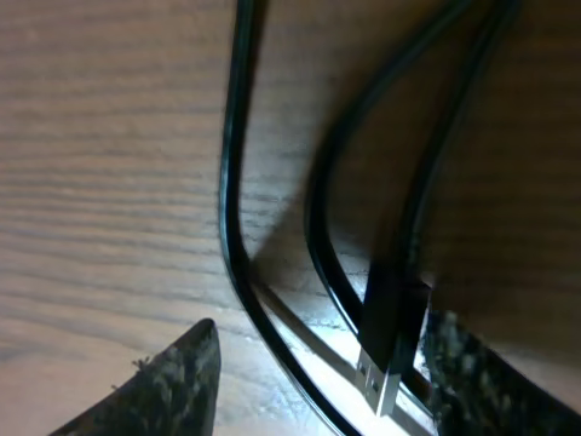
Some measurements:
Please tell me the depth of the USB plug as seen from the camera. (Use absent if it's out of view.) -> approximately 89 millimetres
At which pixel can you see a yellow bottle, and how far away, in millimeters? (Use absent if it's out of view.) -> absent
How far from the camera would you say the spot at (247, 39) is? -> approximately 85 millimetres
